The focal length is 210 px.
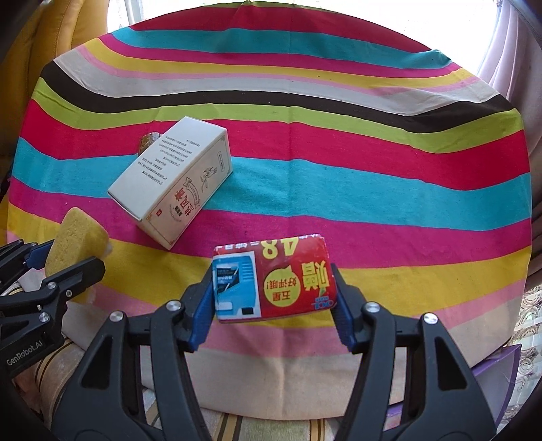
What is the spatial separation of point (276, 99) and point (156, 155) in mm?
203

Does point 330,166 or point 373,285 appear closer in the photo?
point 373,285

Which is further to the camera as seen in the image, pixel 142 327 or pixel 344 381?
pixel 344 381

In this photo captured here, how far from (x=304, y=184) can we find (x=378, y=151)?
0.12m

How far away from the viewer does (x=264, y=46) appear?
34.5cm

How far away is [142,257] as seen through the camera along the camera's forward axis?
0.15 m

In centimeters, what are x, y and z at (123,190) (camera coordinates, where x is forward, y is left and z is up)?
(11.9, 10.6, 1.4)

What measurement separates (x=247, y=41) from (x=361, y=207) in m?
0.42

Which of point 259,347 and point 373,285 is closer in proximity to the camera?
point 259,347

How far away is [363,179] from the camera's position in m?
0.20

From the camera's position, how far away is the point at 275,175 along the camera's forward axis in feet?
0.64

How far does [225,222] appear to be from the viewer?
0.549 ft

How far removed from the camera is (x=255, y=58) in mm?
349

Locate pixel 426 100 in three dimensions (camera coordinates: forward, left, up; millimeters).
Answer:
(259, -272, 197)

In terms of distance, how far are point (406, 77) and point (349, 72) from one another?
13.1 cm

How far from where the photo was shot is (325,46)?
0.34 m

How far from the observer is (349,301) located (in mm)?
82
